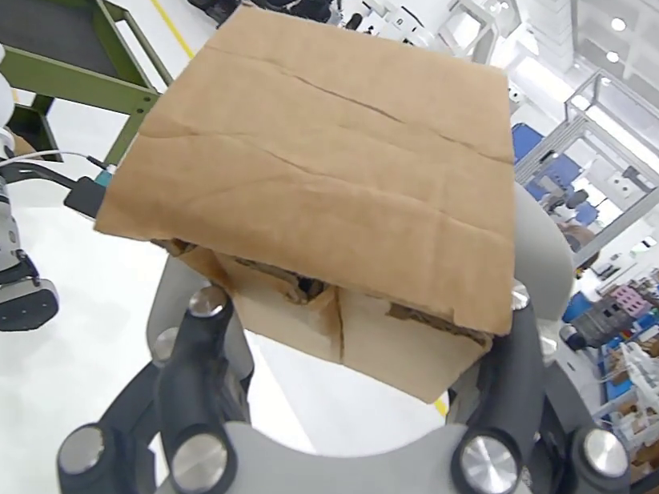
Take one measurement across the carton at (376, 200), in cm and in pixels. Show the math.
Actual size ≈ 8.2 cm
Edge pixels: (151, 111), (513, 255)
Size in the image = √((513 - 151)² + (255 - 111)²) = 390 px
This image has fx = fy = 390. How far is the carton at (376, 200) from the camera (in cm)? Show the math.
Depth = focal length · actual size / size in the image = 390 · 8.2 / 390 = 8.2 cm
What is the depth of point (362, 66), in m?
0.102
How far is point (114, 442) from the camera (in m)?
0.069
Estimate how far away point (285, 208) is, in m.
0.075
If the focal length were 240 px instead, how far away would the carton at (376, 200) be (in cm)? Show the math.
Depth = focal length · actual size / size in the image = 240 · 8.2 / 390 = 5.0 cm
